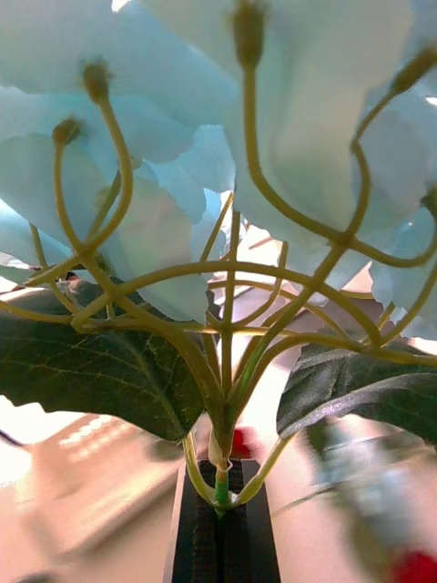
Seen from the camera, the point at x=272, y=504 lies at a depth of 54.6 cm.
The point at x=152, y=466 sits 70.8 cm from the camera.
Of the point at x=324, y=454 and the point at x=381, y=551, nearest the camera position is the point at x=381, y=551.
